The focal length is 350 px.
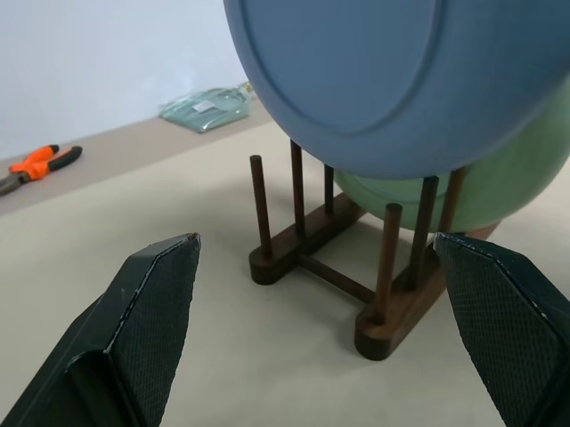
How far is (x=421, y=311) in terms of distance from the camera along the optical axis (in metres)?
0.22

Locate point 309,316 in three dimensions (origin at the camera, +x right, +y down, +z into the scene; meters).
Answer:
(0.016, 0.066, 0.230)

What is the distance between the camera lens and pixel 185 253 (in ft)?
0.29

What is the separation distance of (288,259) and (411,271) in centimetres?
8.8

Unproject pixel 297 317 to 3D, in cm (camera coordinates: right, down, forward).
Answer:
(0.8, 6.7, 23.0)

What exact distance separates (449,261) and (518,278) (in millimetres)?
26

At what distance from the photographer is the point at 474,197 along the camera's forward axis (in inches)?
8.35

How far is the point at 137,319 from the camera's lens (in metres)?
0.06

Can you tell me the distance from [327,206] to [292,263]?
0.216 feet

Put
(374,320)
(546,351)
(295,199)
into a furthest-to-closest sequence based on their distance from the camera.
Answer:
1. (295,199)
2. (374,320)
3. (546,351)

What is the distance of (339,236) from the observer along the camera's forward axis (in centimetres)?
30.7

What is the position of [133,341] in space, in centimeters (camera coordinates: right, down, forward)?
(-2.7, 2.2, 6.2)

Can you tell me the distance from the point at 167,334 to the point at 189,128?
0.55 m

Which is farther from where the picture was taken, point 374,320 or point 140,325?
point 374,320

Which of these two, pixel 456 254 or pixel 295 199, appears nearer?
pixel 456 254

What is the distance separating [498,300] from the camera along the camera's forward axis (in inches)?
2.84

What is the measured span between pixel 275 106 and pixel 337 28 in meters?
0.06

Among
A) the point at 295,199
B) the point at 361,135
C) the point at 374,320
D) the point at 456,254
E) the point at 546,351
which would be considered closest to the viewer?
the point at 546,351

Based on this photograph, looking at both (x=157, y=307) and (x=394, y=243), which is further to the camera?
(x=394, y=243)

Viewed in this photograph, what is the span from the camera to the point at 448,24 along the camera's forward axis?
11.1cm

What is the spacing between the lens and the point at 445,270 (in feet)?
0.32

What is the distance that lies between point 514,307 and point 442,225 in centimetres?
16.9

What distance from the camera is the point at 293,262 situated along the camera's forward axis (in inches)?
10.58
